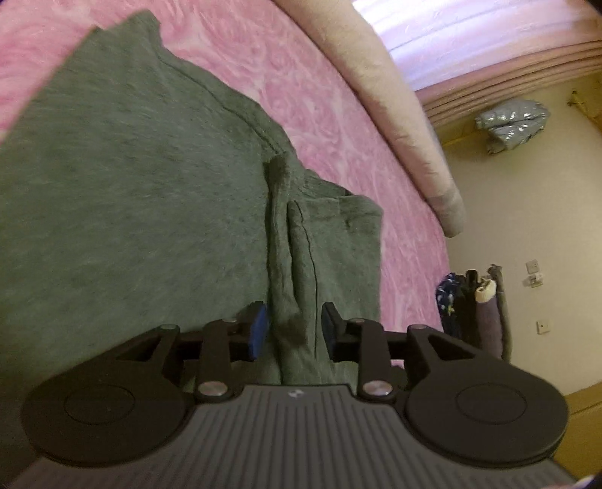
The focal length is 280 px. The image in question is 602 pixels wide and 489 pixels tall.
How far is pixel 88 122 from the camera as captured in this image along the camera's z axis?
0.095 m

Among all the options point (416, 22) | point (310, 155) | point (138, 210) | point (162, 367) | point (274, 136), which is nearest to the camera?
point (162, 367)

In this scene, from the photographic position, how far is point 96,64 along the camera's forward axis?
0.318 feet

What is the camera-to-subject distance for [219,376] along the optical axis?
2.55 inches

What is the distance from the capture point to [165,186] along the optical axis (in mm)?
128

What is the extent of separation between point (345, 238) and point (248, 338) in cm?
16.5

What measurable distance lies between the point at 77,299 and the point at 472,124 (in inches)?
87.17

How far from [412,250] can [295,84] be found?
39.6 centimetres

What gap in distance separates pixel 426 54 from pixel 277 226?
1.776m

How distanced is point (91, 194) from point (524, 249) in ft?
6.954

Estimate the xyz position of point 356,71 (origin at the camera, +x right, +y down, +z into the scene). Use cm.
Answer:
(13.1, -36.5, 50.5)

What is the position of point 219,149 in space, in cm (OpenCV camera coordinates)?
(-4.9, -6.0, 16.7)

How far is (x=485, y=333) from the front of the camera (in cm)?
57.4

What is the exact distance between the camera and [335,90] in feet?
1.481

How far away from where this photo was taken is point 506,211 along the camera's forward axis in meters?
1.576

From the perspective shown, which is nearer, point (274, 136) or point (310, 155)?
point (274, 136)

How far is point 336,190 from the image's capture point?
10.51 inches

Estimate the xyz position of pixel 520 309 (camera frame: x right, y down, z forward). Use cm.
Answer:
(145.9, 43.7, 133.5)

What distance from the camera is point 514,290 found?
4.597ft

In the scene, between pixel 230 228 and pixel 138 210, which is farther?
pixel 230 228

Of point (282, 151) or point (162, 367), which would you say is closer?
point (162, 367)

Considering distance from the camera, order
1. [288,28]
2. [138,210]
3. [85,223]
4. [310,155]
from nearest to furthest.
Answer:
[85,223]
[138,210]
[310,155]
[288,28]

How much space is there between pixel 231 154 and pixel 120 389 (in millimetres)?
156
